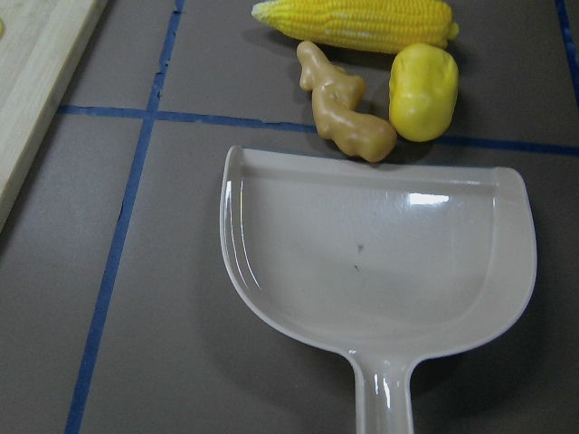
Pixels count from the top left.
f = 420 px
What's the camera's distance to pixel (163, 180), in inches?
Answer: Roughly 13.9 in from the viewpoint.
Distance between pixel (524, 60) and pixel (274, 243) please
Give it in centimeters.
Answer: Roughly 30.6 cm.
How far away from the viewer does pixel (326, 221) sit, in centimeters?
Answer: Around 34.1 cm.
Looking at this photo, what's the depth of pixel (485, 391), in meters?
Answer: Approximately 0.297 m.
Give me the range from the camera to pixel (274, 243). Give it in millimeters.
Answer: Somewhere near 333 mm.
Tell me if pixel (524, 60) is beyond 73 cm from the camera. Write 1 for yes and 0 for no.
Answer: 0
